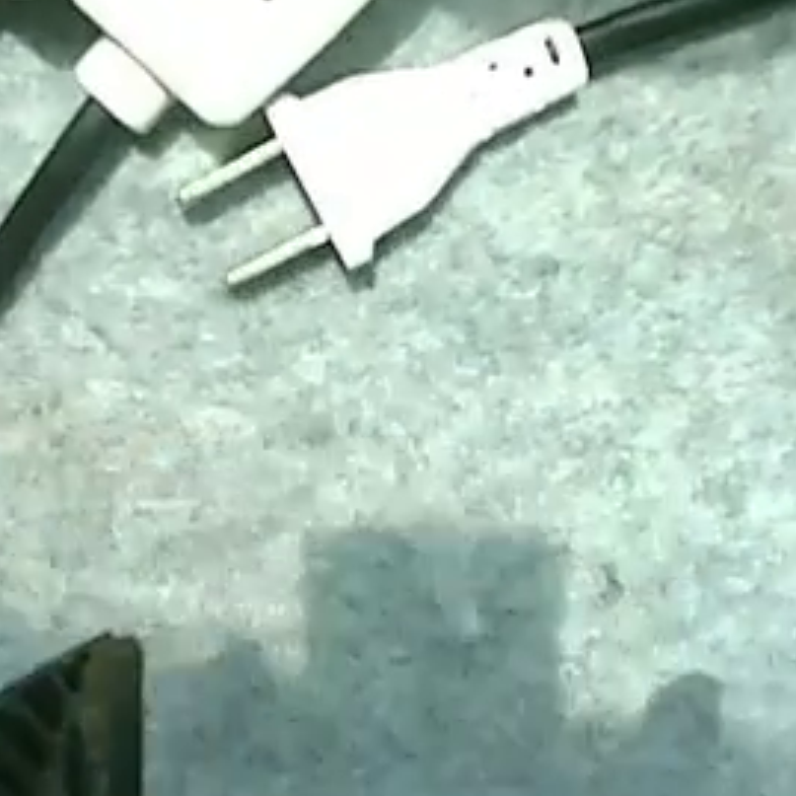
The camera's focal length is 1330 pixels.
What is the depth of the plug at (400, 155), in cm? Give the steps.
Actual size: about 2.0 cm
Endpoints: (340, 81), (436, 198)
Size in pixels = sqrt((436 - 340)^2 + (198 - 81)^2) = 151 px
Distance = focal length * actual size / size in pixels = 1330 * 2.0 / 151 = 17.6 cm
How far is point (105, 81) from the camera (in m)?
0.158
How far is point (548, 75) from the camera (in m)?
0.174
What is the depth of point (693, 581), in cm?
19.7
